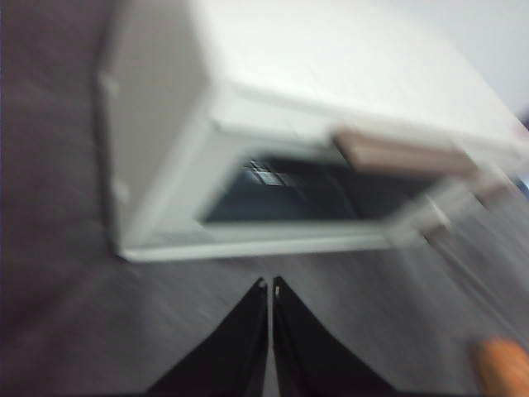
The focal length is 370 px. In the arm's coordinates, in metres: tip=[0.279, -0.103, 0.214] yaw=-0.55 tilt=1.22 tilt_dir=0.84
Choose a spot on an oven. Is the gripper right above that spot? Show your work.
Oven: at (272, 107)
Where the gripper would land: below the picture
Offset right in the picture ≈ -0.004 m
Offset up in the picture ≈ 0.102 m
Picture right, in the arm's axes = (cos(yaw), sin(yaw)) = (cos(-0.55), sin(-0.55)) = (0.853, -0.523)
Picture up, in the arm's axes = (-sin(yaw), cos(yaw)) = (0.523, 0.853)
Move = offset right × picture right + offset up × picture up = -0.004 × (0.853, -0.523) + 0.102 × (0.523, 0.853) = (0.050, 0.089) m
Target = tip + move = (0.279, -0.103) + (0.050, 0.089) = (0.329, -0.014) m
Distance to move = √(0.050² + 0.089²) = 0.102 m
Lined up (within 0.02 m)? 0.102 ≥ 0.02, so no
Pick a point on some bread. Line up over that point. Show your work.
Bread: at (503, 368)
Where the gripper would land: below the picture
Offset right in the picture ≈ 0.380 m
Offset up in the picture ≈ 0.109 m
Picture right, in the arm's axes = (cos(yaw), sin(yaw)) = (cos(-0.55), sin(-0.55)) = (0.853, -0.523)
Picture up, in the arm's axes = (-sin(yaw), cos(yaw)) = (0.523, 0.853)
Move = offset right × picture right + offset up × picture up = 0.380 × (0.853, -0.523) + 0.109 × (0.523, 0.853) = (0.381, -0.106) m
Target = tip + move = (0.279, -0.103) + (0.381, -0.106) = (0.660, -0.209) m
Distance to move = √(0.381² + (-0.106)²) = 0.395 m
Already lined up (within 0.02 m)? 0.395 ≥ 0.02, so no
